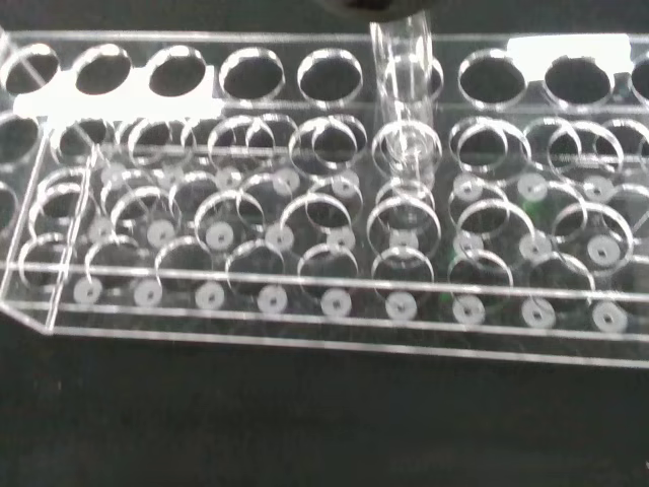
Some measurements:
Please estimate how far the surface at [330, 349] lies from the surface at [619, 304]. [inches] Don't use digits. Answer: Four inches.
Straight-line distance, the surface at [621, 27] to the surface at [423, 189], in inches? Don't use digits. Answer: Five inches.
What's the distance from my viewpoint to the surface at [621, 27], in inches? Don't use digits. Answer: Eleven inches.
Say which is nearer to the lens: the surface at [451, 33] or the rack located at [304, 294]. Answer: The rack located at [304, 294].
